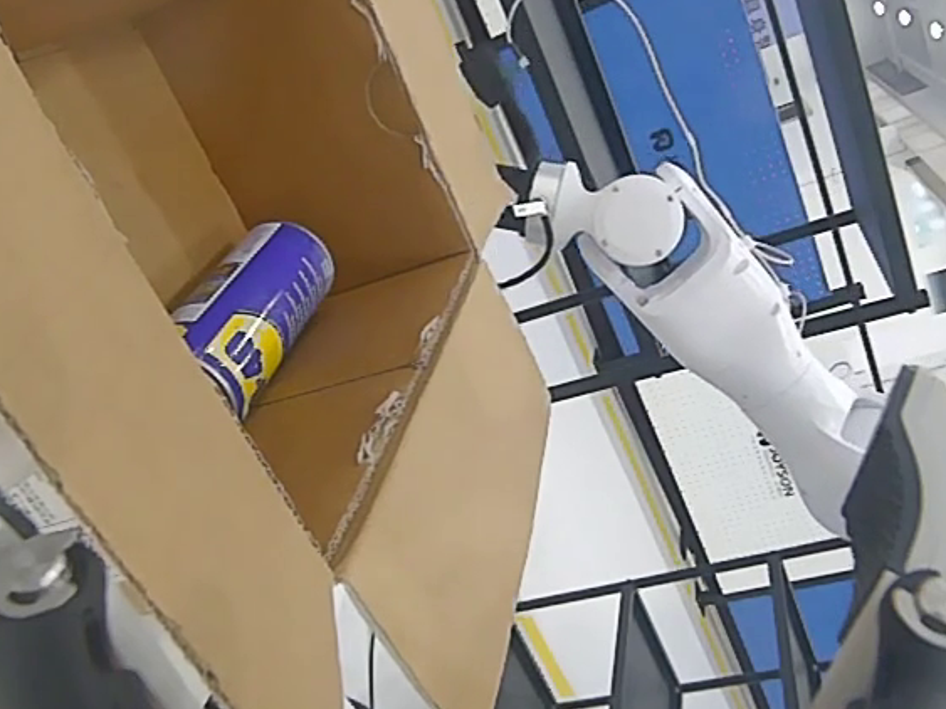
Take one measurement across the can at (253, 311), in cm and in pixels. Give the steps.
Real size ≈ 6.1 cm
Opposite edges: (207, 280), (298, 342)
Size in pixels = √((298 − 207)² + (342 − 280)²) = 110 px
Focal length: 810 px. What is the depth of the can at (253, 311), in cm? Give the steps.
Depth = focal length × real size ÷ size in pixels = 810 × 6.1 ÷ 110 = 44.9 cm
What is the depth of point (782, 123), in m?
3.200
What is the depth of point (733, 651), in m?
3.671
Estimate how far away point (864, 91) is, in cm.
94.6
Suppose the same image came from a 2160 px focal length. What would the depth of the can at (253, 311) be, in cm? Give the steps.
Depth = focal length × real size ÷ size in pixels = 2160 × 6.1 ÷ 110 = 119.8 cm
